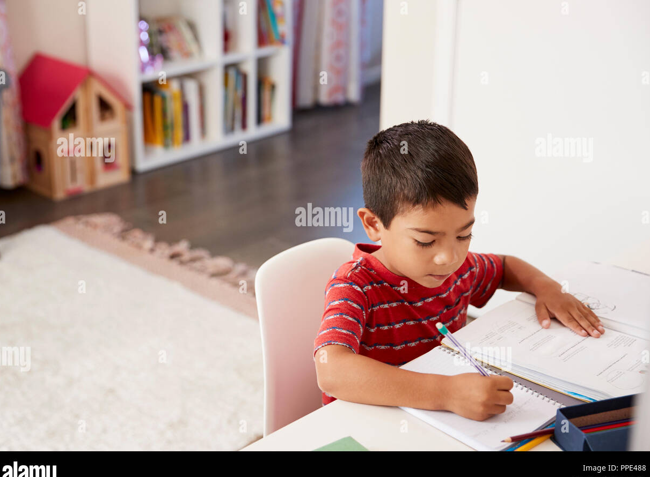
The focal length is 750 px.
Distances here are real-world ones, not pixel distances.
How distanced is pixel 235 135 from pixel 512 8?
2367 millimetres

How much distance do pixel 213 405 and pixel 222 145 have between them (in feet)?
7.82

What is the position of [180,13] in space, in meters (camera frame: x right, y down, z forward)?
(-0.80, -1.26, 4.16)

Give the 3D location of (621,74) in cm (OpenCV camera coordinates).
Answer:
(82, -46, 208)

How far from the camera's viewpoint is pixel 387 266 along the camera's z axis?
1.20 m

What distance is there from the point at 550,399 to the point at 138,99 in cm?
313

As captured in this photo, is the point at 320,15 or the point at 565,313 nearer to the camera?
the point at 565,313

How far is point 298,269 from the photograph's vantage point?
4.27 feet

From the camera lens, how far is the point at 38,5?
366 cm

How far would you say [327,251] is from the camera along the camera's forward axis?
53.0 inches

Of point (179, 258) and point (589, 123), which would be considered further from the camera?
point (179, 258)

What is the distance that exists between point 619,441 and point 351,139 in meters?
3.70

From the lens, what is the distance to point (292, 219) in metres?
3.38

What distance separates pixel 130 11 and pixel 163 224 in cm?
110

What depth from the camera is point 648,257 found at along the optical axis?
1503mm

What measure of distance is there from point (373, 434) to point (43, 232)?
253 centimetres

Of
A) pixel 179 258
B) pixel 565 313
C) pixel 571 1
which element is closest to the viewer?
pixel 565 313

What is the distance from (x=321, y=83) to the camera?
16.7ft

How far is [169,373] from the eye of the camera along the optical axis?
2.24 meters

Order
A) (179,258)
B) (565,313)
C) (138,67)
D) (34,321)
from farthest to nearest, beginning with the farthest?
(138,67)
(179,258)
(34,321)
(565,313)

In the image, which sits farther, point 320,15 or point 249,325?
point 320,15

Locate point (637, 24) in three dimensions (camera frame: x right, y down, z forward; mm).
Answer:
(843, -577, 2016)

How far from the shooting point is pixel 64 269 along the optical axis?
2.85 meters
